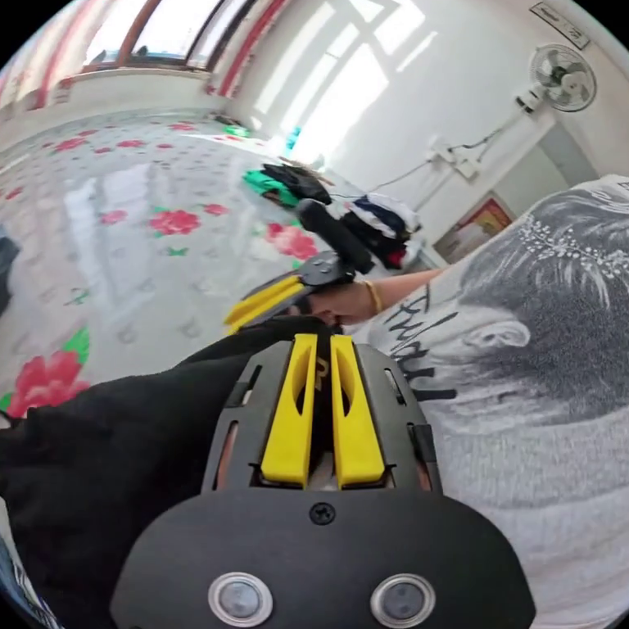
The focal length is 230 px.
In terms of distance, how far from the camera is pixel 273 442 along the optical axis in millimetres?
65

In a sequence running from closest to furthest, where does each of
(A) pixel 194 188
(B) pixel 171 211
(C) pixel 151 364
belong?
(C) pixel 151 364
(B) pixel 171 211
(A) pixel 194 188

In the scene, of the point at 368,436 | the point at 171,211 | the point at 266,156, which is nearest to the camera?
the point at 368,436

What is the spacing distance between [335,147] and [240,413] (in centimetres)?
183.6

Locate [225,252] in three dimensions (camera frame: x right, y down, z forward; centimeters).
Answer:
(-24.0, -16.9, 59.2)

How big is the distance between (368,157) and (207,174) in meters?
1.078

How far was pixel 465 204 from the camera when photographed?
1210mm

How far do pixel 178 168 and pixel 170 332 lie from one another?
81.0 centimetres

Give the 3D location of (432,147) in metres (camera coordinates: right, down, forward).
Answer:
(0.710, -1.065, 1.124)

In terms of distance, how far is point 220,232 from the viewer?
63.9 cm

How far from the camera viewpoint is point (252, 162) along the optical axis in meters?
1.116

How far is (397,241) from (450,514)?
1.062 meters

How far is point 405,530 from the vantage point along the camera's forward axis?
1.42 inches

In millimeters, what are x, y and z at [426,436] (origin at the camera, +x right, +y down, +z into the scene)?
(37, 40, 65)

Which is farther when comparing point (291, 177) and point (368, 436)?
point (291, 177)

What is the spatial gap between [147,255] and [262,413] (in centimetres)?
57.6

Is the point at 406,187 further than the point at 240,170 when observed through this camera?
Yes

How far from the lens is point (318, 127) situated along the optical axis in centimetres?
138.8

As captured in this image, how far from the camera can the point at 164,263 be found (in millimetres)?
472

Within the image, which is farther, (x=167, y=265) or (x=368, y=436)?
(x=167, y=265)

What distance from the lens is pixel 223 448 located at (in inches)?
2.46

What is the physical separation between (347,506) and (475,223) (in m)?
1.746

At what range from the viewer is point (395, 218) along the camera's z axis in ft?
2.926
